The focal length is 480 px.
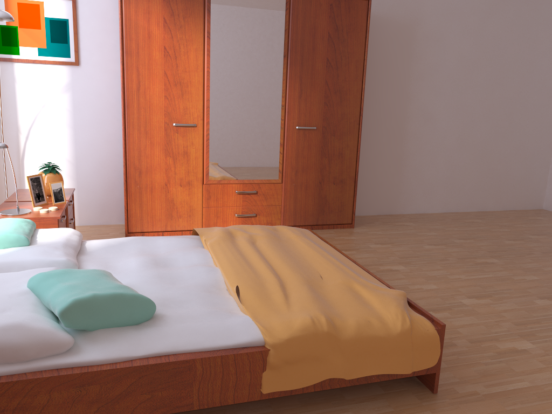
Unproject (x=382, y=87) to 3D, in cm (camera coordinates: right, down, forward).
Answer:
(105, -117, 470)

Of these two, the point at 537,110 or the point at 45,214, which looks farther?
the point at 537,110

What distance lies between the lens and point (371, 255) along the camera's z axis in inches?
142

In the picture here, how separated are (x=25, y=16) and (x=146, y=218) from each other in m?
1.79

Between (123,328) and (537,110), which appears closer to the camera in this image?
(123,328)

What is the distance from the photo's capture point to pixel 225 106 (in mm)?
3818

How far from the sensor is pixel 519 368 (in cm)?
210

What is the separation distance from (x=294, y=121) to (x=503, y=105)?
261cm

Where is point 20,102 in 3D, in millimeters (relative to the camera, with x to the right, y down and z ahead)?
(-2026, -831, 3787)

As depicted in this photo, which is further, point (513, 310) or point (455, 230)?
point (455, 230)

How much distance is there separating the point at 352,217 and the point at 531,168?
8.32ft

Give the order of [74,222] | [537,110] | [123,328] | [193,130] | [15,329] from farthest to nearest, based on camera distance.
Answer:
[537,110] → [193,130] → [74,222] → [123,328] → [15,329]

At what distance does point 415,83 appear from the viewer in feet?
15.7

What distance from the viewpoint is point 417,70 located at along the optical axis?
4.78 m

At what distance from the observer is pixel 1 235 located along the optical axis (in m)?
2.19

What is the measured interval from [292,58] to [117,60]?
4.73 ft

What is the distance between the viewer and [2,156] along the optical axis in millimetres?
3682

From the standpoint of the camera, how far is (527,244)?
410cm

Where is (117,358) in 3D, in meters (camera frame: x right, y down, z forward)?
(-0.50, 0.48, 1.50)

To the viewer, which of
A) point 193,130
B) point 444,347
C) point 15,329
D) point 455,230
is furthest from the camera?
point 455,230

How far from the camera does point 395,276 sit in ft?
10.4

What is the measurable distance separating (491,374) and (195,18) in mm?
3066

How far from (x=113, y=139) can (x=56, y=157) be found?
476mm
